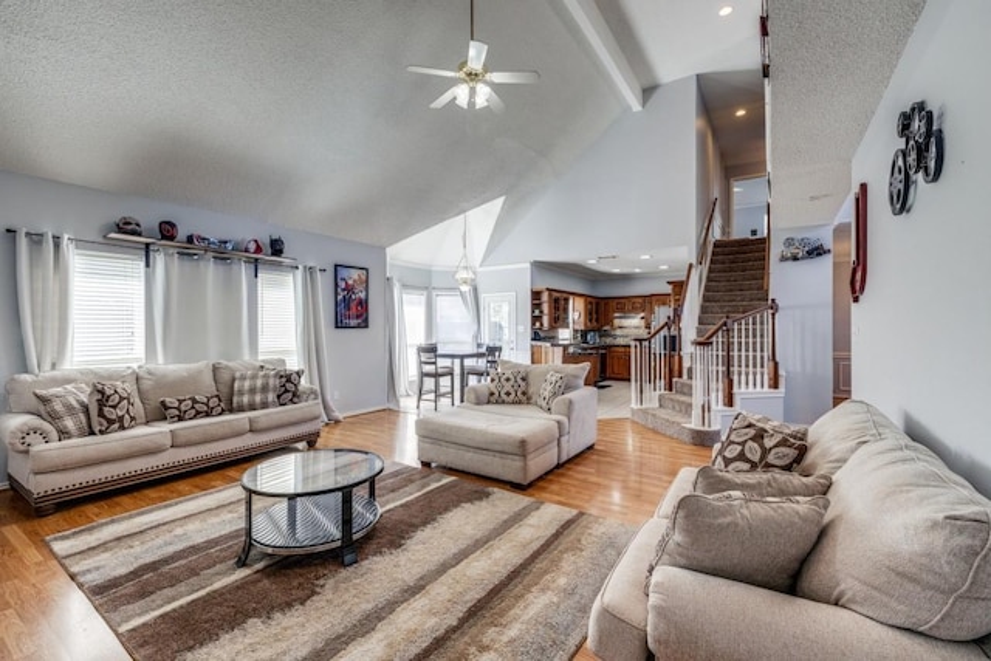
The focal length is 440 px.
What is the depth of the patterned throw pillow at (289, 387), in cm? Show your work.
Edge pixels: (289, 369), (285, 406)
Physical size ≈ 39.0 cm
Size in the image = sqrt((289 - 285)^2 + (406 - 369)^2) = 37 px
Distance = focal length * physical size / size in the image = 440 * 39.0 / 37 = 463.8 cm
